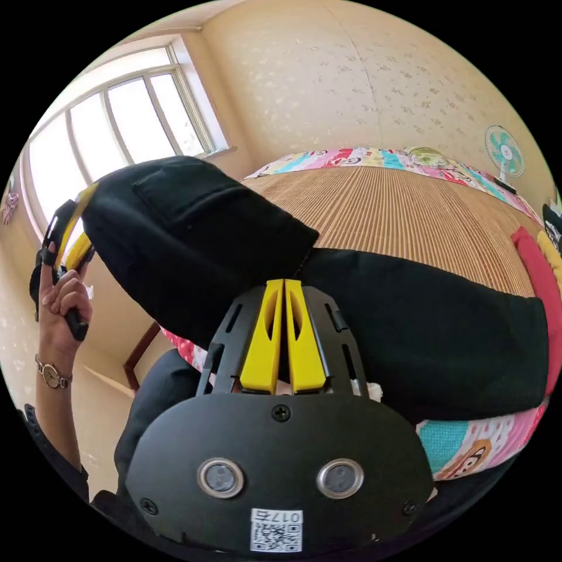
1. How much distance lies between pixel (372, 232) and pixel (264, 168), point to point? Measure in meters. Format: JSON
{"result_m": 1.174}
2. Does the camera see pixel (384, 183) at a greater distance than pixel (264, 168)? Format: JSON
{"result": false}
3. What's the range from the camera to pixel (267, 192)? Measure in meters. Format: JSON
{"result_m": 0.591}
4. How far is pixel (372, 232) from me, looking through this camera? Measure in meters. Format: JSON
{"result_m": 0.264}
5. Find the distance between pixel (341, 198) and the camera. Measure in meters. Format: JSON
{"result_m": 0.384}
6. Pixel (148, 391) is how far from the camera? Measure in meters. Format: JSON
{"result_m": 0.168}
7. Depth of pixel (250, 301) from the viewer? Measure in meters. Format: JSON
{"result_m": 0.098}
